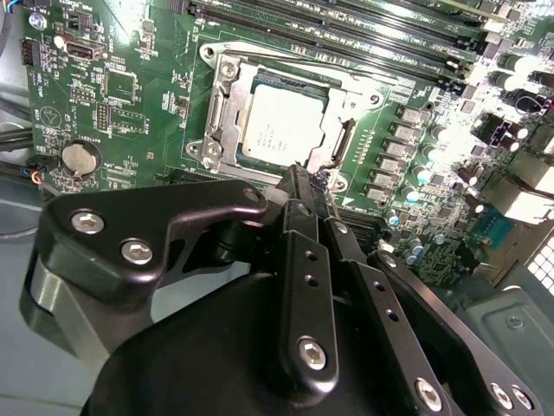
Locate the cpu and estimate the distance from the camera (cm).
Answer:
[281, 130], 19.3 cm

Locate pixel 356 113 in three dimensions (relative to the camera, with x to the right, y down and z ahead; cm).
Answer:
(4.5, -5.2, 19.3)

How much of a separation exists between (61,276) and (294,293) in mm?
48

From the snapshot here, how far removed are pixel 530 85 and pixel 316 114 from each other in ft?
0.390

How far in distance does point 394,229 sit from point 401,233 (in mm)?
13

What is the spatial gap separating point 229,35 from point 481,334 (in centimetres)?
21.5

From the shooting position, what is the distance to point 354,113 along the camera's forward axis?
19.3 cm

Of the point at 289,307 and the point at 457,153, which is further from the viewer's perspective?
the point at 457,153

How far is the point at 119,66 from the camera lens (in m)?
0.185

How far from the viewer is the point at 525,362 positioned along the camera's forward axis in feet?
0.564

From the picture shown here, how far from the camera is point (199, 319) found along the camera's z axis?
6.9 centimetres

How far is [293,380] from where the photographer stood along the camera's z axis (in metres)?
0.059

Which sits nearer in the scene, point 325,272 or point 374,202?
point 325,272

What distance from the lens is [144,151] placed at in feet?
0.686

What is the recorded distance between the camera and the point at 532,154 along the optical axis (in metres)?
0.197

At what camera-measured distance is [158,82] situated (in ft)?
0.620

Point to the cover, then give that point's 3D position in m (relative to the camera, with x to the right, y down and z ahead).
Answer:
(227, 107), at (-0.027, -0.054, 0.188)

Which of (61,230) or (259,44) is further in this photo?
(259,44)

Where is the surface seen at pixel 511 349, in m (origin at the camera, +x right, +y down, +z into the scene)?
(0.124, 0.076, 0.179)
